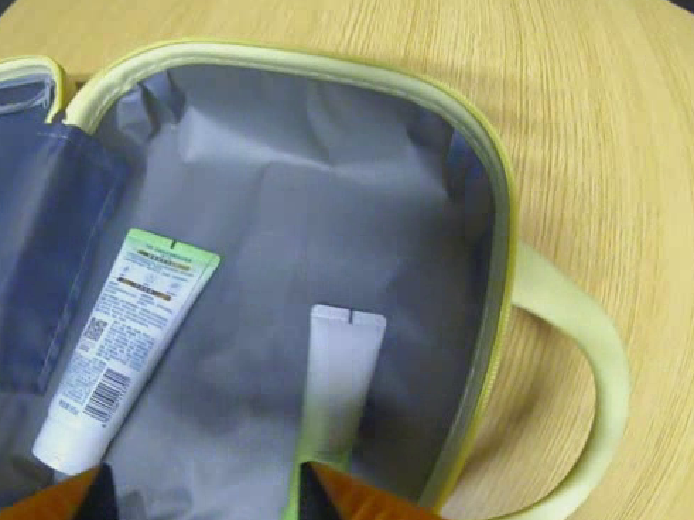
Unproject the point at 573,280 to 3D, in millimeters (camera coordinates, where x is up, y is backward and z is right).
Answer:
(-11, -243, 136)

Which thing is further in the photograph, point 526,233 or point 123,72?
point 526,233

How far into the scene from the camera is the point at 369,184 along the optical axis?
238mm

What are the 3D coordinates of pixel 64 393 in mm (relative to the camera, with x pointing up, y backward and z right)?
(-74, -176, -131)

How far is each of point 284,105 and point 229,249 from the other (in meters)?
0.091

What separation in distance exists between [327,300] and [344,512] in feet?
0.413

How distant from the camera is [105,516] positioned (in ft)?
0.342

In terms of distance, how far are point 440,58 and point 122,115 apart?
0.211 metres

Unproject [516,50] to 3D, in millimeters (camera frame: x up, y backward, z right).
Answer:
(168, -282, 138)

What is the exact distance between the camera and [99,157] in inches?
7.92

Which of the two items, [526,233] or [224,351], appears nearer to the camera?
[224,351]

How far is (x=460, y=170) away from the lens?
20.6 centimetres

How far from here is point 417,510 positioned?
11.1 cm

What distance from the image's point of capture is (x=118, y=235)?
0.220 meters

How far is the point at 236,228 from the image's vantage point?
235mm

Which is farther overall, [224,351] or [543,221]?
[543,221]

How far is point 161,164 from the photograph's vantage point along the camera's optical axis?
241 mm

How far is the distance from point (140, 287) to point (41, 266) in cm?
5.3

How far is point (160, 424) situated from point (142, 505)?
0.053 m

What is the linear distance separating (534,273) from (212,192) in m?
0.173

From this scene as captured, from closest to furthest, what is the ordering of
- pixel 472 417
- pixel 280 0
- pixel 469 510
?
pixel 472 417, pixel 469 510, pixel 280 0

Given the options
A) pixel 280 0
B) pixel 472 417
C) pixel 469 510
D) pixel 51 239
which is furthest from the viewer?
pixel 280 0

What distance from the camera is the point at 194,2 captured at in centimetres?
30.3
